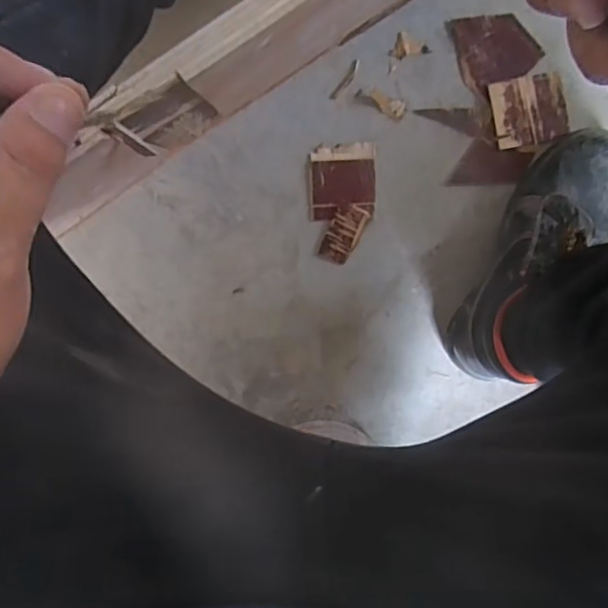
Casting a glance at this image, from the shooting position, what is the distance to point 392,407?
660 mm

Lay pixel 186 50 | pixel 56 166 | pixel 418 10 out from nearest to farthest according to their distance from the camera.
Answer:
pixel 56 166, pixel 186 50, pixel 418 10

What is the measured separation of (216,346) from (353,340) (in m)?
0.160

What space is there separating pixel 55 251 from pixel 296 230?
1.033ft

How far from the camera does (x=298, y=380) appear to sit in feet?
2.144

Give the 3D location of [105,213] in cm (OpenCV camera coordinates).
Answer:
(-21.9, -10.2, 63.7)

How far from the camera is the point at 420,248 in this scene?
2.046ft

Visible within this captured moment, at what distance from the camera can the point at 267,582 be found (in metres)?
0.244

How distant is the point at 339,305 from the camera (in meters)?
0.638

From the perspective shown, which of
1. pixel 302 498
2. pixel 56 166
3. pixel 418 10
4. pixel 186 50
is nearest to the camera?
pixel 56 166

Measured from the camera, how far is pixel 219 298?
2.112 feet

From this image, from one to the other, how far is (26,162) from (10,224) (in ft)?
0.066

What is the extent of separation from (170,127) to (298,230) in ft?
0.677

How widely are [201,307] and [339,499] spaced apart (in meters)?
0.414

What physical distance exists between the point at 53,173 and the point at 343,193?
0.451 m

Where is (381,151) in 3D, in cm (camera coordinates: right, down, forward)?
(8.7, -16.9, 61.2)

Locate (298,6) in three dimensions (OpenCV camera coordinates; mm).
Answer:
(-2, -183, 343)

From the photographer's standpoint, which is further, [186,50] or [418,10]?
[418,10]

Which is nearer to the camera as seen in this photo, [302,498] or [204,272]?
[302,498]

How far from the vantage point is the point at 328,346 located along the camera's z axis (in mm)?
648

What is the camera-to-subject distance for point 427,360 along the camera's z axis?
65.0 centimetres

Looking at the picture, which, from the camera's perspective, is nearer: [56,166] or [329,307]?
[56,166]

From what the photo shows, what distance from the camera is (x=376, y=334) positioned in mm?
642
